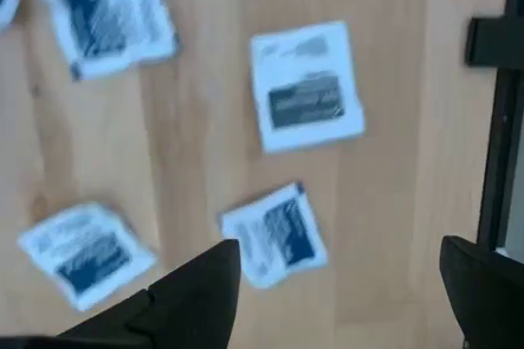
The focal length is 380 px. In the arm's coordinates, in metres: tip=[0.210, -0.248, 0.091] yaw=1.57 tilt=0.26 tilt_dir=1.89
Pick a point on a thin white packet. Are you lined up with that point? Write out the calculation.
Thin white packet: at (271, 225)
Going straight down, the gripper lands at: (278, 174)
Error right in the image ≈ -0.005 m
Error up in the image ≈ -0.027 m
Image right, in the arm's axes = (cos(yaw), sin(yaw)) = (cos(1.57), sin(1.57)) = (0.001, 1.000)
Image up, in the arm's axes = (-sin(yaw), cos(yaw)) = (-1.000, 0.001)
Move = error right × image right + error up × image up = -0.005 × (0.001, 1.000) + (-0.027) × (-1.000, 0.001) = (0.027, -0.005) m
Target = tip + move = (0.210, -0.248) + (0.027, -0.005) = (0.237, -0.253) m
Length of the move = √(0.027² + (-0.005)²) = 0.027 m
Lined up (within 0.02 m)? 0.027 ≥ 0.02, so no
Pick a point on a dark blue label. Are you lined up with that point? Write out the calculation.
Dark blue label: at (103, 257)
Going straight down, the gripper lands at: (278, 174)
Error right in the image ≈ -0.089 m
Error up in the image ≈ -0.036 m
Image right, in the arm's axes = (cos(yaw), sin(yaw)) = (cos(1.57), sin(1.57)) = (0.001, 1.000)
Image up, in the arm's axes = (-sin(yaw), cos(yaw)) = (-1.000, 0.001)
Move = error right × image right + error up × image up = -0.089 × (0.001, 1.000) + (-0.036) × (-1.000, 0.001) = (0.036, -0.089) m
Target = tip + move = (0.210, -0.248) + (0.036, -0.089) = (0.246, -0.337) m
Length of the move = √(0.036² + (-0.089)²) = 0.096 m
Lined up (within 0.02 m)? 0.096 ≥ 0.02, so no
